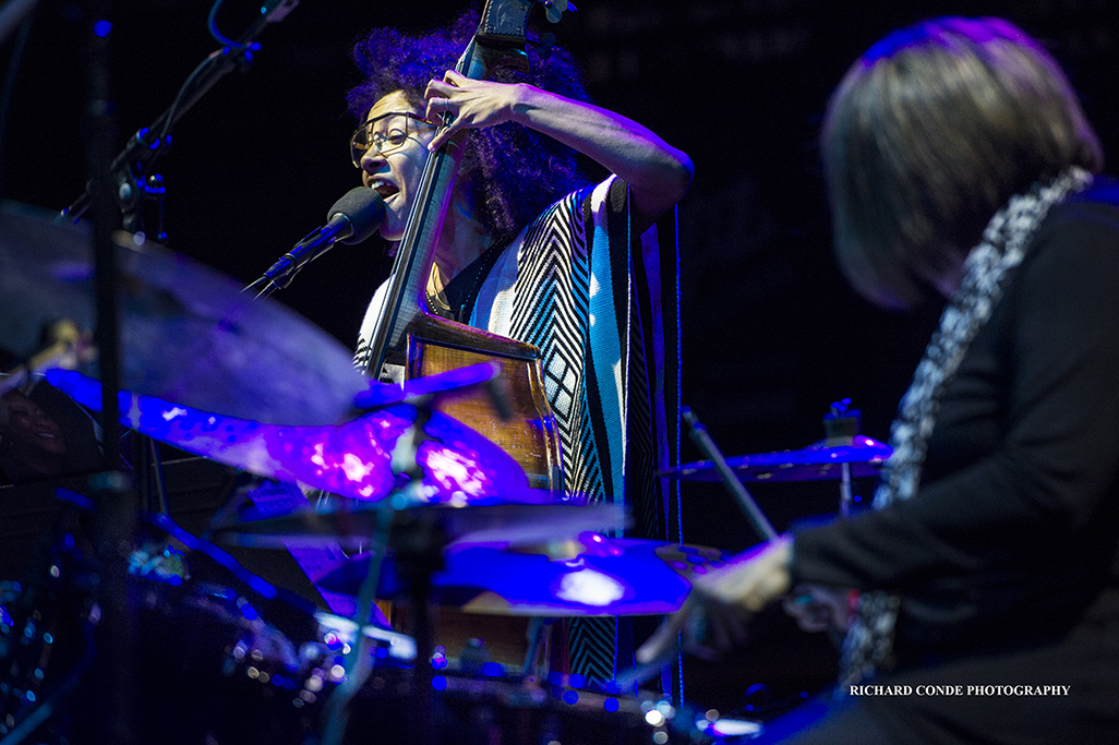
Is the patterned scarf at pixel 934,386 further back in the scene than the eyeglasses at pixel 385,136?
no
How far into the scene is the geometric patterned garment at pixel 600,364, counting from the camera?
The geometric patterned garment at pixel 600,364 lies at roughly 228.0 centimetres from the camera.
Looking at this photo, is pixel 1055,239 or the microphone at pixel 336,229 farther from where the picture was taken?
Between pixel 1055,239 and the microphone at pixel 336,229, the object deeper in the scene is the microphone at pixel 336,229.
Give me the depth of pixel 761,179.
Pixel 761,179 sits 307.9 centimetres from the camera.
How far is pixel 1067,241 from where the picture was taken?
Along the camera's viewing axis, pixel 1067,241 is 145.1 centimetres out.
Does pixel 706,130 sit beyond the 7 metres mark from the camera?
no
